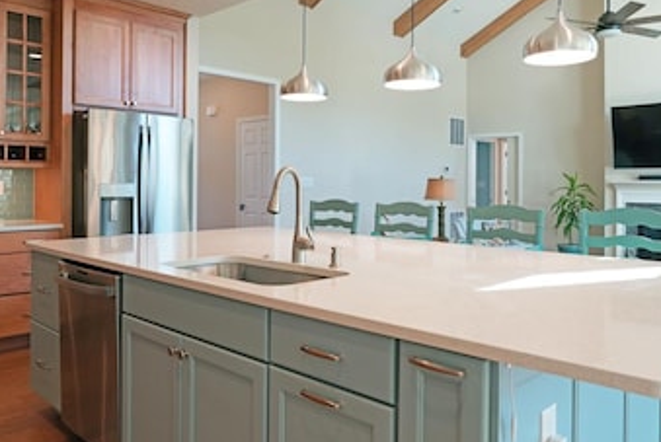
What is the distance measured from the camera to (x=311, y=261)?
7.01ft

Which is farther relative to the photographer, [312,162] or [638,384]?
[312,162]

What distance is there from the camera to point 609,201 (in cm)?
675

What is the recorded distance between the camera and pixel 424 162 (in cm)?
792

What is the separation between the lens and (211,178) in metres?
7.32

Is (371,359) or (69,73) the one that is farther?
(69,73)

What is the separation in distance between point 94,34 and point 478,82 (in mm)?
5862

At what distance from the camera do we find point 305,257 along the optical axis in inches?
85.9

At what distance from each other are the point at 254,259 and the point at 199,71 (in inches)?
143

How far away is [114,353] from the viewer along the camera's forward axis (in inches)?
86.5

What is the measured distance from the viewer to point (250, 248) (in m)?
2.50

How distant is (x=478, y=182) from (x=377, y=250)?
22.5ft

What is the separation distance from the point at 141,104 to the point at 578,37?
3367 millimetres

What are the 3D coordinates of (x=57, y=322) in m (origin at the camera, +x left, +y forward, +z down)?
(1.20, 2.57, 0.44)

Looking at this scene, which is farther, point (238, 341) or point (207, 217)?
point (207, 217)

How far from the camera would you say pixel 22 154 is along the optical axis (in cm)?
416

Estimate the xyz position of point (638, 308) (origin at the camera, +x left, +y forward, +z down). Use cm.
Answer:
(-74, 138, 21)

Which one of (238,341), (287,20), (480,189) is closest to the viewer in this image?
(238,341)

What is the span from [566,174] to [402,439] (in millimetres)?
7097

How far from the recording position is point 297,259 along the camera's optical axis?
210 centimetres

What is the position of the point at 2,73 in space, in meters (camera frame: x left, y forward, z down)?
(2.30, 3.99, -1.05)

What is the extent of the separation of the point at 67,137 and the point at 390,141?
4.30m

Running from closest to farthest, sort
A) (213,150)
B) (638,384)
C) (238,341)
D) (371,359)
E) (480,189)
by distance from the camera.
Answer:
(638,384), (371,359), (238,341), (213,150), (480,189)
